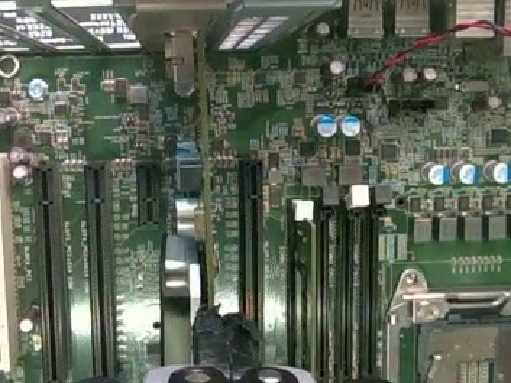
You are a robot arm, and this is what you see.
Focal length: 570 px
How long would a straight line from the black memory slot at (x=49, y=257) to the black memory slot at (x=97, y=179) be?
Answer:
3.8 cm.
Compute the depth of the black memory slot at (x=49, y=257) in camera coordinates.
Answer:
23.2 cm.
